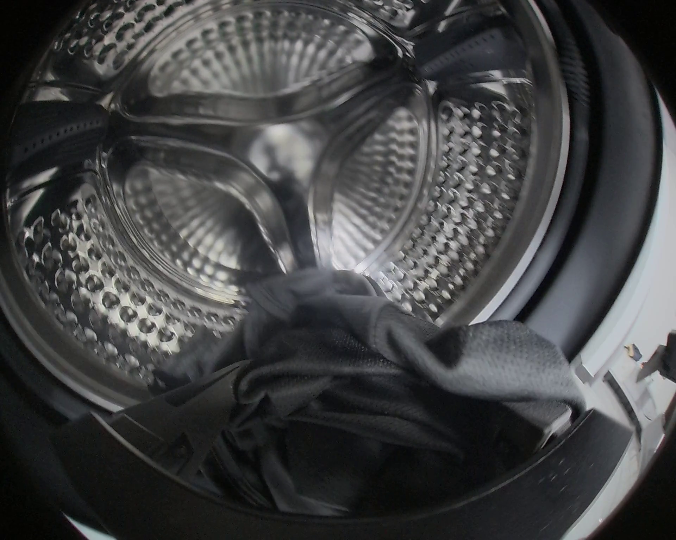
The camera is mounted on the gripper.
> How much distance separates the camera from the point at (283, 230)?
9.2 in.
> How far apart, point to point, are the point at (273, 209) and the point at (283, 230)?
1.2 in.
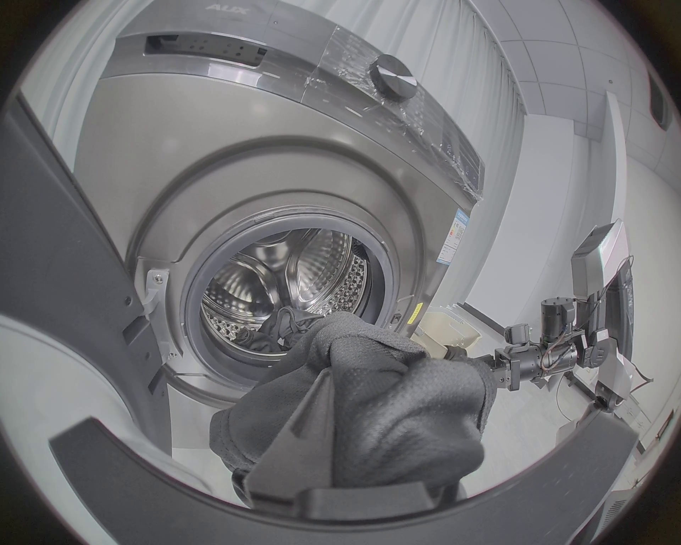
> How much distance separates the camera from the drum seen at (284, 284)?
21.0 in.
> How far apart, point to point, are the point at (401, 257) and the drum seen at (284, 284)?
14.4 in.
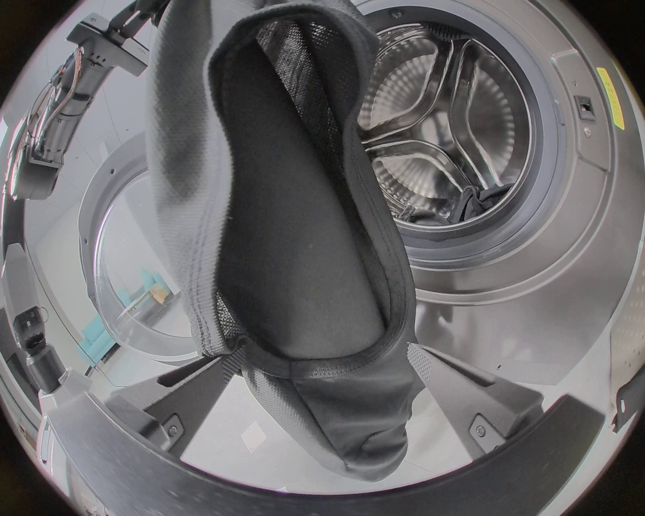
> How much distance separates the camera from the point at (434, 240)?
9.2 in.
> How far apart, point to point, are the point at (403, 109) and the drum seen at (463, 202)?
10.5 in.
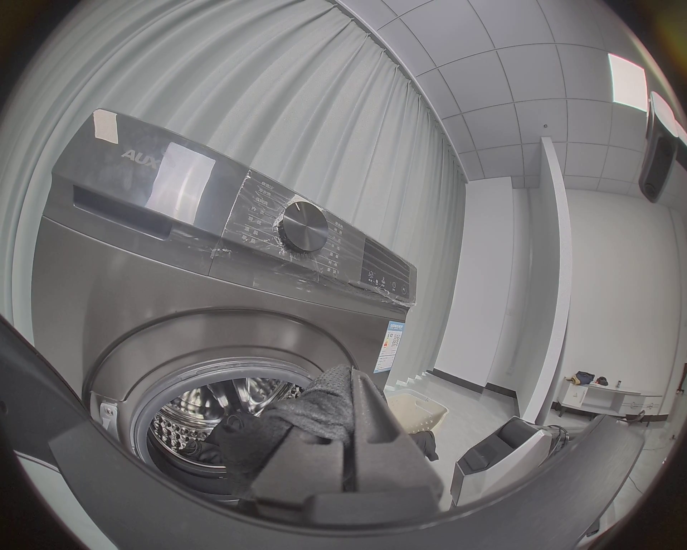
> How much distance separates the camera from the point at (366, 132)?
38.9 in.
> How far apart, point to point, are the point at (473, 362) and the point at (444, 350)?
16.2 in.
